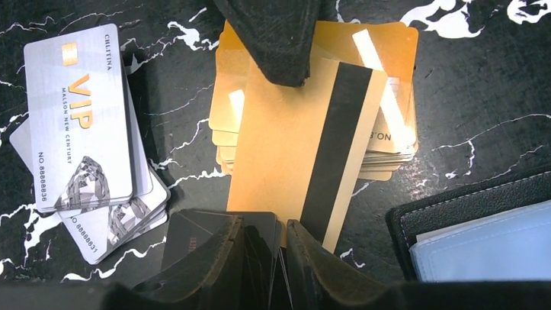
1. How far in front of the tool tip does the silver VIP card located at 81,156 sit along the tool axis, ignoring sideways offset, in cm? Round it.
3 centimetres
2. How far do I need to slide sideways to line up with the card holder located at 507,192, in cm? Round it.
right by 11 centimetres
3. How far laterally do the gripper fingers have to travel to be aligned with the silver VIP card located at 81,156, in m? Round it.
left by 0.09 metres
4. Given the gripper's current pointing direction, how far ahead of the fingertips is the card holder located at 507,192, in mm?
7 millimetres
